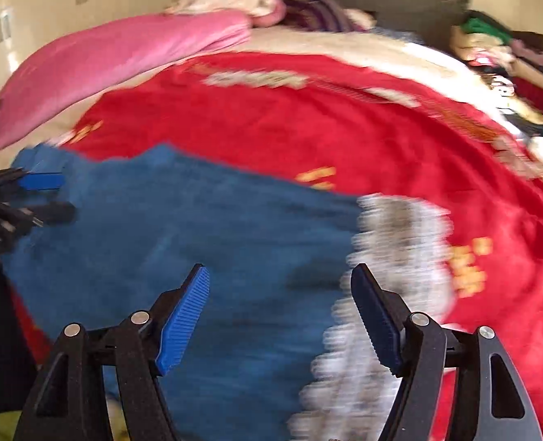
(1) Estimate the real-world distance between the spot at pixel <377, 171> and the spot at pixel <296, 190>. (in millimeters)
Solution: 107 mm.
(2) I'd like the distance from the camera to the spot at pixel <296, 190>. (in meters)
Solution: 0.209 m.
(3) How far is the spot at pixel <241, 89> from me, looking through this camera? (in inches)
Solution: 15.3 in.
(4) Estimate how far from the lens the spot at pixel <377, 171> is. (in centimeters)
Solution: 25.3 cm.
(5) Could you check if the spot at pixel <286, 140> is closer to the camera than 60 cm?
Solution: Yep.
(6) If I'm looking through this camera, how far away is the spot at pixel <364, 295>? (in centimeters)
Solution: 9.7 cm.
